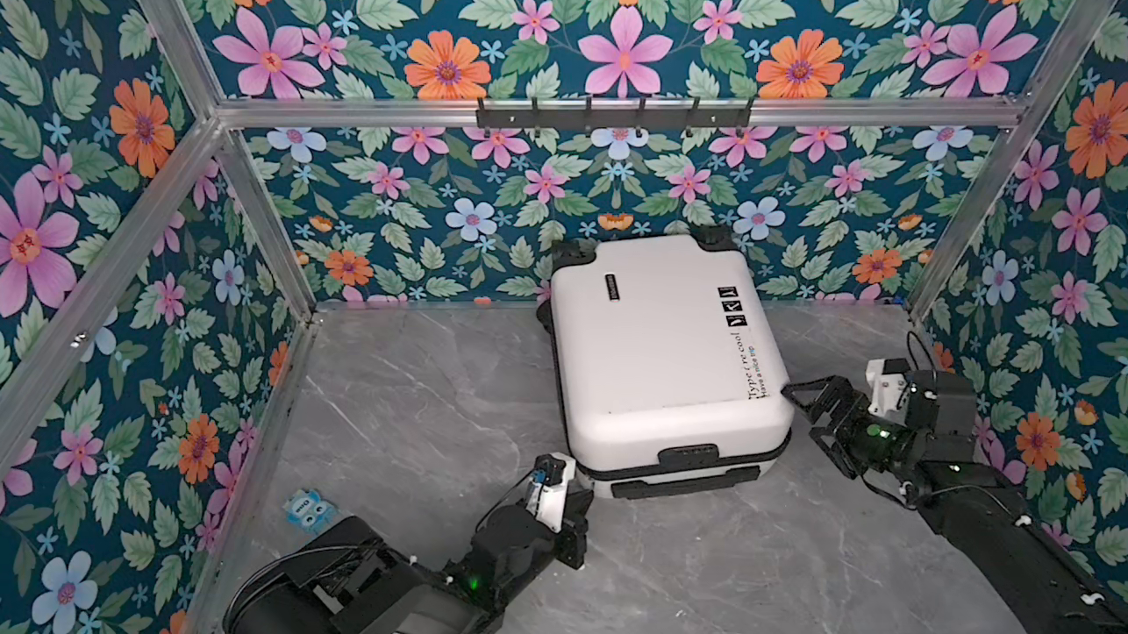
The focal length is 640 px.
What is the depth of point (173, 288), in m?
0.89
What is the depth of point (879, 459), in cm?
73.7
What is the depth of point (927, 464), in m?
0.65
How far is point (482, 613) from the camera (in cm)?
67.5
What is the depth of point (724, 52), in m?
0.89
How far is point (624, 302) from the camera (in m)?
0.94
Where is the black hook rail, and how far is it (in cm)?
(643, 115), 92.4 cm
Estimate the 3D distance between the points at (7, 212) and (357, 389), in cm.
54.2
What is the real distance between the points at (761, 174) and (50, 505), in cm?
104.8
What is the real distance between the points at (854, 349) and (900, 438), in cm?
47.0
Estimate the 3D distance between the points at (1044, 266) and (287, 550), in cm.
117.1
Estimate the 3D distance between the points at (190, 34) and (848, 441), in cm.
100.4
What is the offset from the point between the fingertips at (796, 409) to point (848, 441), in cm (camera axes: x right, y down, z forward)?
2.9, 3.2, -9.6
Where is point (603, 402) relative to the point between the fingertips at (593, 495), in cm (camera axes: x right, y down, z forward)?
1.1, -13.1, -4.8
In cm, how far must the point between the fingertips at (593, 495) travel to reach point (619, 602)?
15.0
